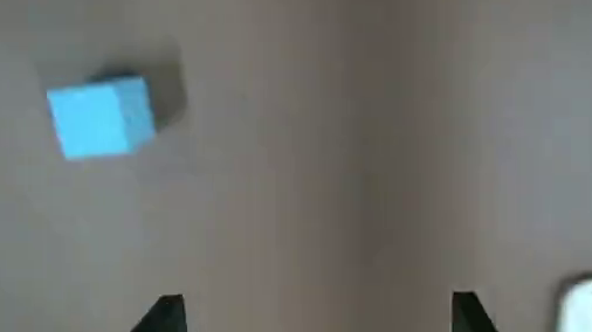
gripper centering move for the small light-blue foam cube - left: 19.1cm, up: 4.5cm
forward distance from the fingertips along the tool axis to the small light-blue foam cube - 21.7cm
